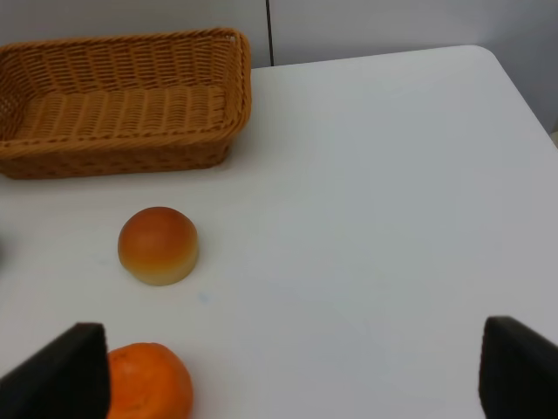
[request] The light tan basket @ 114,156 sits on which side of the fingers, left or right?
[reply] Easy: left.
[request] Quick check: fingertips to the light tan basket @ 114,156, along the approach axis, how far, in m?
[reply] Close to 0.396 metres.
